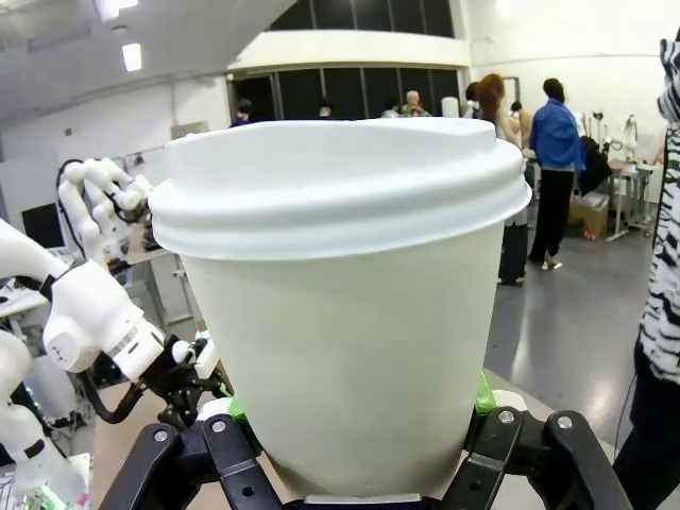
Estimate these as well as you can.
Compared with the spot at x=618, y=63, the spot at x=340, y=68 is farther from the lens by 1.79m.
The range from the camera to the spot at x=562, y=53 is 4.91m.
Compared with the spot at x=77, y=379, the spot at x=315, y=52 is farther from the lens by 3.68m.
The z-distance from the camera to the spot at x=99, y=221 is 2.45m.
